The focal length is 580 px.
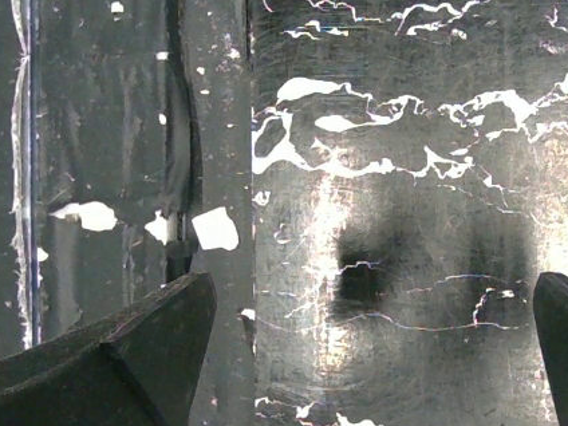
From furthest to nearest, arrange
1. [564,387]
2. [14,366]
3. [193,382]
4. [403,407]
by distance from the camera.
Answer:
[403,407] → [193,382] → [564,387] → [14,366]

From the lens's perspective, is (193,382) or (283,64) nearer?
(193,382)

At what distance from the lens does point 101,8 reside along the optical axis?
26.7cm

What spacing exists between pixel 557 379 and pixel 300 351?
0.436 feet

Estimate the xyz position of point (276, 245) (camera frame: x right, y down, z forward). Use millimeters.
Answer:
(-2, 13, 244)

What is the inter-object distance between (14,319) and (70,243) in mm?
43

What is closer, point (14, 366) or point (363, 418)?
point (14, 366)

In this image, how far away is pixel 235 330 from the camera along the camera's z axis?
10.47 inches

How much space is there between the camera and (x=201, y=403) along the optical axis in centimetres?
27.5

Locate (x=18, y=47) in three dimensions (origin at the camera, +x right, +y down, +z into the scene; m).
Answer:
(-0.114, -0.073, 0.274)

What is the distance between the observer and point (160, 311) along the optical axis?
119mm

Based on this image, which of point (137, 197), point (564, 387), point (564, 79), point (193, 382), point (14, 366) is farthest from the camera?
point (137, 197)

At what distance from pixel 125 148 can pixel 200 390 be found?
0.113m

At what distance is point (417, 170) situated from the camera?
8.90 inches

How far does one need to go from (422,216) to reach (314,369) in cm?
7.7

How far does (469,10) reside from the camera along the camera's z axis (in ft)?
0.717

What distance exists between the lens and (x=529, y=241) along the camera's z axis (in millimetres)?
214

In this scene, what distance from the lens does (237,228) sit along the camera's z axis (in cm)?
25.9

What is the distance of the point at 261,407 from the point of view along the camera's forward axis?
24.8cm

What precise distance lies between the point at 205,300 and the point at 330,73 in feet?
0.405

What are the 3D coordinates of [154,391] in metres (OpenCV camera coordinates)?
(-0.024, 0.034, 0.115)

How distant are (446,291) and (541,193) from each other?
5.3 centimetres

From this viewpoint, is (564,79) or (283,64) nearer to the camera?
(564,79)
